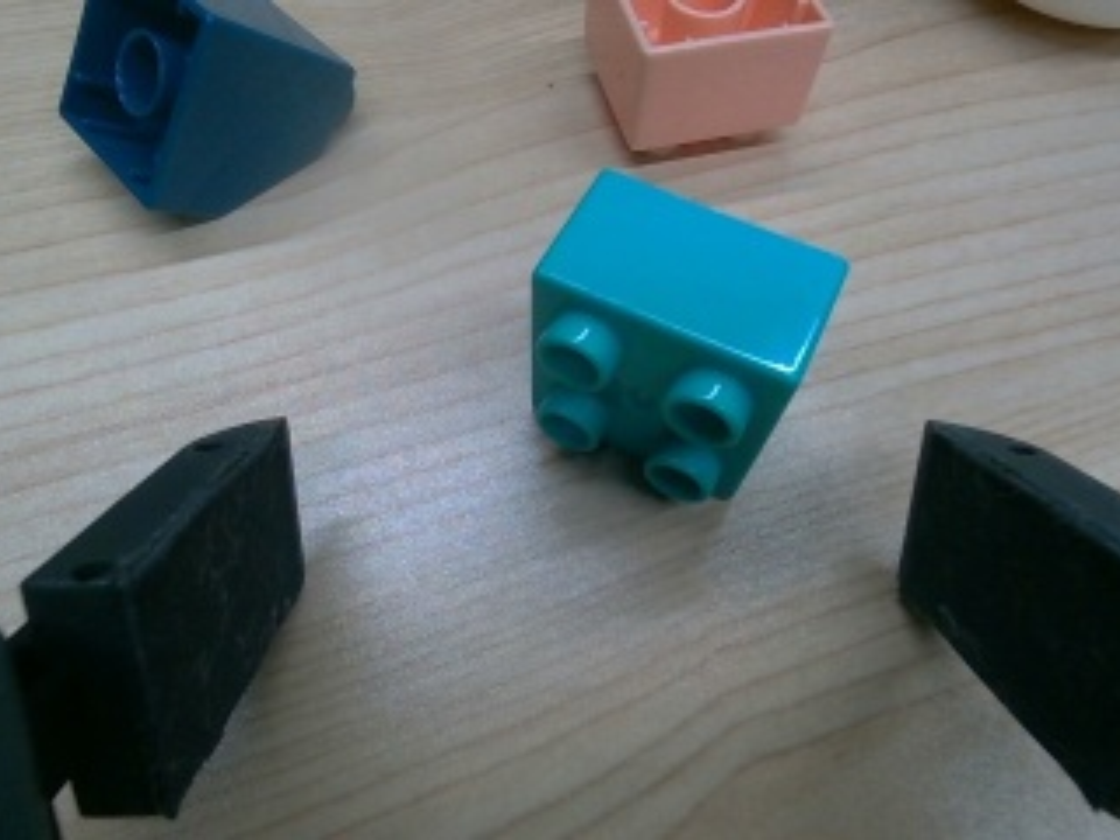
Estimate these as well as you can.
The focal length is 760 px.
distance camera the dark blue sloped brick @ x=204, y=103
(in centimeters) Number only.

11.6

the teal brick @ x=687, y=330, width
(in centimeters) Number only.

3.1

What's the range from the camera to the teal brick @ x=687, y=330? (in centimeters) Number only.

8.3

